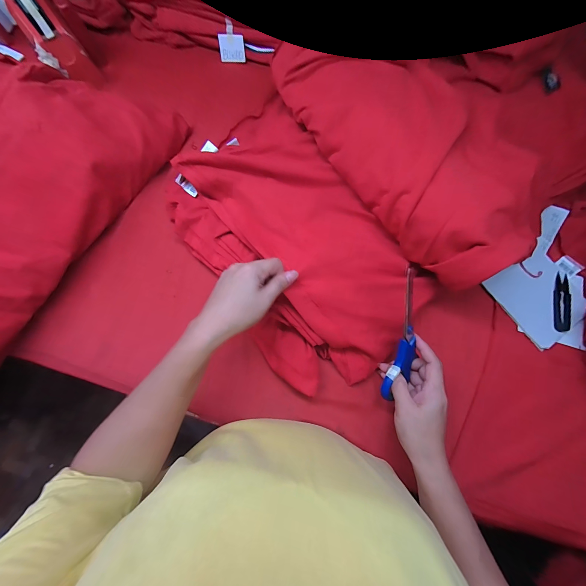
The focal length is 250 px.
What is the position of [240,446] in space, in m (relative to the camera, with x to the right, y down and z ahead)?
(-0.053, 0.154, 0.256)

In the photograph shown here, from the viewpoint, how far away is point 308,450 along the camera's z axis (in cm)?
25.9

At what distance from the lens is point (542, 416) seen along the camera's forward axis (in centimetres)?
36.7

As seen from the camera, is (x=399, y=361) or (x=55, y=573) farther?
(x=399, y=361)

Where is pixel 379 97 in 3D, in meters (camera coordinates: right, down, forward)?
(0.115, -0.260, 0.340)

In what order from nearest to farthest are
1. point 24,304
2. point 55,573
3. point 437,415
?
point 55,573 < point 437,415 < point 24,304

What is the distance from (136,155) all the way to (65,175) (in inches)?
4.11

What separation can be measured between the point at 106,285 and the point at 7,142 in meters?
0.23

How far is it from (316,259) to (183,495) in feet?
0.92

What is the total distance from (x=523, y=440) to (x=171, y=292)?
0.57 metres

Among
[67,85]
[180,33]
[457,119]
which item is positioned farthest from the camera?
[180,33]

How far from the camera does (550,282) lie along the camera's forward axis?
0.42 meters

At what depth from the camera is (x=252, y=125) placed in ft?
1.52

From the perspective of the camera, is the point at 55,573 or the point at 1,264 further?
the point at 1,264

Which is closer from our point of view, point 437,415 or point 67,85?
point 437,415

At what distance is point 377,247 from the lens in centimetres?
37.5

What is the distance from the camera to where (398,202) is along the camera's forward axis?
0.34 metres

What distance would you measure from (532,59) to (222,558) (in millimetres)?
751

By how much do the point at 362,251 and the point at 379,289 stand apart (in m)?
0.06

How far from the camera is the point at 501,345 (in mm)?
391

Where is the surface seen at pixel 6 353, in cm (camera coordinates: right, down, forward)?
(-41.5, 8.8, 36.9)

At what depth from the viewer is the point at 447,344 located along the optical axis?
1.306 feet

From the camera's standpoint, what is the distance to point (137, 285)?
423mm
